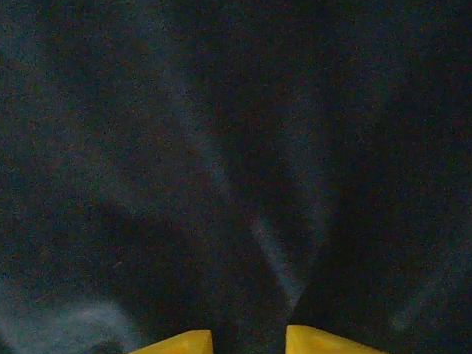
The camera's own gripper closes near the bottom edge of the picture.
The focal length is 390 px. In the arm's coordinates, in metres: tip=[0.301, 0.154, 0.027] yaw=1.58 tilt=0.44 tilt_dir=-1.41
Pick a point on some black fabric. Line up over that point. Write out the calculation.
Black fabric: pixel (238, 148)
Going straight down, the gripper lands at: (273, 304)
Offset right in the picture ~ -0.010 m
Offset up in the picture ~ 0.043 m
Picture right, in the arm's axes = (cos(yaw), sin(yaw)) = (cos(1.58), sin(1.58)) = (-0.009, 1.000)
Picture up, in the arm's axes = (-sin(yaw), cos(yaw)) = (-1.000, -0.009)
Move = offset right * picture right + offset up * picture up = -0.010 * (-0.009, 1.000) + 0.043 * (-1.000, -0.009) = (-0.043, -0.010) m
Goal = tip + move = (0.301, 0.154) + (-0.043, -0.010) = (0.258, 0.144) m
Length of the move = sqrt((-0.043)**2 + (-0.010)**2) = 0.044 m
Lined up before the move (within 0.02 m)? 0.044 >= 0.02, so no
